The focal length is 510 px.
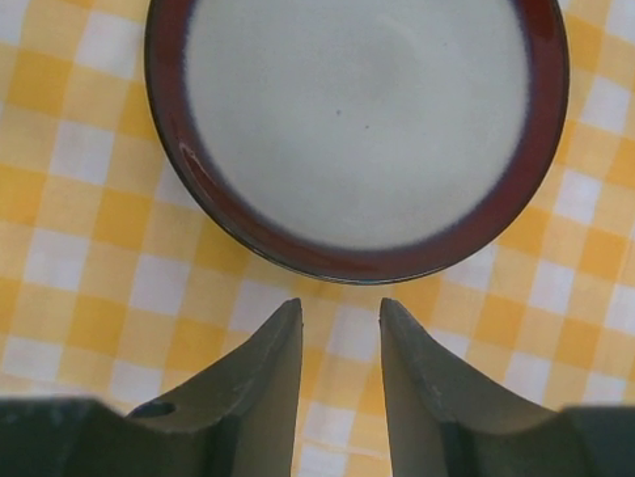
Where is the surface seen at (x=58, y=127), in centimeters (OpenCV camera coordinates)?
(-12.1, -5.2, 24.2)

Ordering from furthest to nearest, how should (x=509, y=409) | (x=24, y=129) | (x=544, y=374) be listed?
(x=544, y=374)
(x=24, y=129)
(x=509, y=409)

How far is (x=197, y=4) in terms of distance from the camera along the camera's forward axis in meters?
0.245

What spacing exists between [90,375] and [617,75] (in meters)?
0.319

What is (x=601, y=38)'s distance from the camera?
27.2 centimetres

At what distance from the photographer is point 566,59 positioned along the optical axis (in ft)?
0.825

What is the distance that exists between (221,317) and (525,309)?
164 millimetres

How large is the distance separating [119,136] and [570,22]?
24.3 cm

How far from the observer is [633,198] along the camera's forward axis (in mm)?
278

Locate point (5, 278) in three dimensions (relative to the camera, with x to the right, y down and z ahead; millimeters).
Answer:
(-144, 19, 240)

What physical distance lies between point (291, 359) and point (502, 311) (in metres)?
0.188

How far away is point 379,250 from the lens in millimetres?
257

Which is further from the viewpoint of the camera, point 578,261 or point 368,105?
point 578,261

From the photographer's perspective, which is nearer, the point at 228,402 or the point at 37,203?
the point at 228,402

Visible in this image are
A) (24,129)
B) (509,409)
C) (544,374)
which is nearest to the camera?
(509,409)

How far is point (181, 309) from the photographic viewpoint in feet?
0.821

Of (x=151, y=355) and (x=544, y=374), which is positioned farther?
(x=544, y=374)

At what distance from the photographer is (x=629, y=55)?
0.274 metres

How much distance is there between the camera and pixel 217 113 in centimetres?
24.7

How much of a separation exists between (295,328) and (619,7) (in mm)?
278

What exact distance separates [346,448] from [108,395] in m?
0.123

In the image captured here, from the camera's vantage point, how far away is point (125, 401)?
0.246 meters

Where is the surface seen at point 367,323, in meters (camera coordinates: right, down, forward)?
(0.027, 0.045, 0.265)
